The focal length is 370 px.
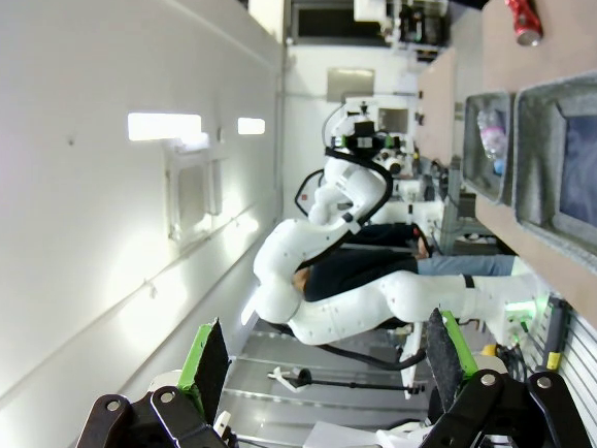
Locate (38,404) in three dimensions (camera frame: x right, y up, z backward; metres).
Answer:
(-1.363, -0.938, -1.475)

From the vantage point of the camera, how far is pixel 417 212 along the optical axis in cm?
192.7

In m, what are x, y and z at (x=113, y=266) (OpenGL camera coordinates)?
(-1.152, -0.266, -2.161)

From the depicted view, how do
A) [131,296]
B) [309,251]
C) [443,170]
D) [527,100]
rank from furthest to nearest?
[131,296], [443,170], [309,251], [527,100]

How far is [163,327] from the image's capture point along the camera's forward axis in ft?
8.850

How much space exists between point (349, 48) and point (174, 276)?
4329 millimetres

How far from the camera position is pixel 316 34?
529.5 centimetres

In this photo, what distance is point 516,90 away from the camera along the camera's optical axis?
0.688 metres

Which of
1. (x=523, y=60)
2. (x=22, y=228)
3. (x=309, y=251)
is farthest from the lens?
(x=22, y=228)

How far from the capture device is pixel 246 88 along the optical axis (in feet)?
13.351

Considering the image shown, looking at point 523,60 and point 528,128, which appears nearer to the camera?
point 528,128

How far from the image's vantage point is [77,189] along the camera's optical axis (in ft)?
6.011

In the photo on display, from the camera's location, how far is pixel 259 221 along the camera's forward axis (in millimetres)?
4673

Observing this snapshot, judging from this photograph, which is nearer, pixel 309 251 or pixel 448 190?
pixel 309 251

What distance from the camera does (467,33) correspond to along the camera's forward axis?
3.330 meters

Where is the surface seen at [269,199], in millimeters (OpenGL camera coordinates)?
(-385, 322, -5024)

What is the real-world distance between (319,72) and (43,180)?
15.400 feet

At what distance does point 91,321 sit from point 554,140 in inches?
90.31

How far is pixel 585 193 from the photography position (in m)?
0.431

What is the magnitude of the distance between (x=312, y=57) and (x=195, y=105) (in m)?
3.040

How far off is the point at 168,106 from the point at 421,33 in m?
3.338

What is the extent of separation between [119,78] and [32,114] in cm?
73.9
